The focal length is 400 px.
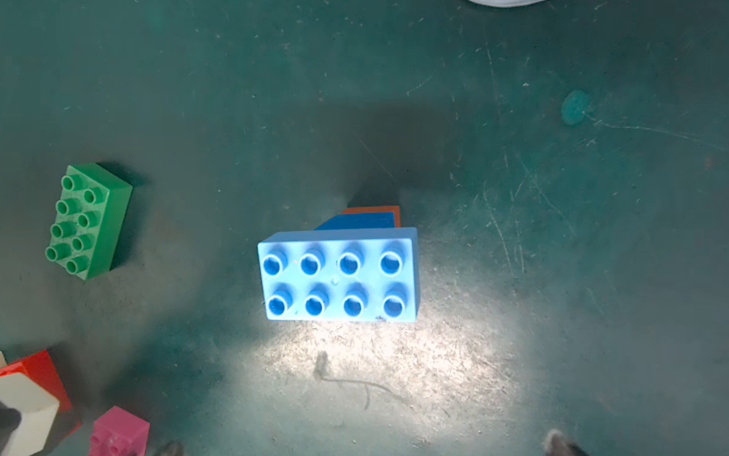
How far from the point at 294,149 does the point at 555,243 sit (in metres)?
0.154

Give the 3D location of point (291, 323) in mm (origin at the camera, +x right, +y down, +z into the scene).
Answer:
(-47, 58, 260)

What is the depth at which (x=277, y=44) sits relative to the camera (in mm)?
233

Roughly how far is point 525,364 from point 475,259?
64 mm

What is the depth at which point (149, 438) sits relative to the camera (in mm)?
303

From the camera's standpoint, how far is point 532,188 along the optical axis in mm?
216

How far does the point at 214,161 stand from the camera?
0.254 metres

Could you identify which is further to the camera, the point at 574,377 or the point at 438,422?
the point at 438,422

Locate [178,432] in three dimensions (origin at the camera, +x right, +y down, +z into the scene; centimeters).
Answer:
(-14.0, 14.3, 29.6)

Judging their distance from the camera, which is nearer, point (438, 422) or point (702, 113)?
point (702, 113)

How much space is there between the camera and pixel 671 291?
8.28 inches

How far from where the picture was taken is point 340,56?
226 millimetres

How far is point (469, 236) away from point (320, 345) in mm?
113

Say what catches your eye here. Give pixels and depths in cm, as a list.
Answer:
- long green brick (89,220): 25.6 cm

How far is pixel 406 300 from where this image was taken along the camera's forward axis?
157mm

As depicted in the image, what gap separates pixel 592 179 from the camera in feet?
0.687

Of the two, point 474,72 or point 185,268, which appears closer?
point 474,72

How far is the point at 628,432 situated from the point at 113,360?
13.61 inches
